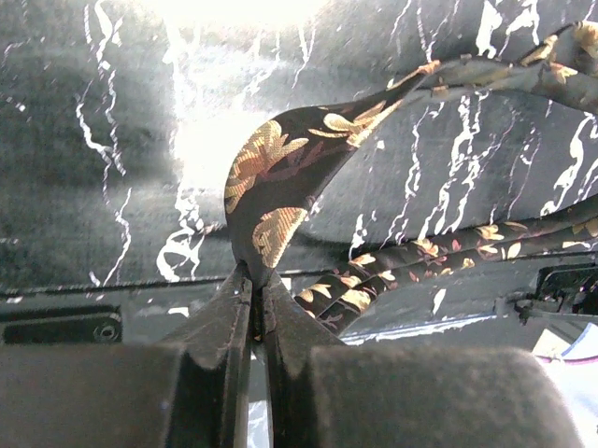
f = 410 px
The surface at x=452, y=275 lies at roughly 38.1 centimeters from the camera.
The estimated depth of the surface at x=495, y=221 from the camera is 37.2 centimeters.
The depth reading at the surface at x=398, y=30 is 25.5 centimeters.
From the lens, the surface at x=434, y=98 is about 28.6 centimeters away.
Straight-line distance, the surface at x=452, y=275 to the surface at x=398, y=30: 22.3 centimeters.
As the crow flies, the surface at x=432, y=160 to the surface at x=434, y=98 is 4.6 centimeters.
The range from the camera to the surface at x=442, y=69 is 26.2 centimeters.
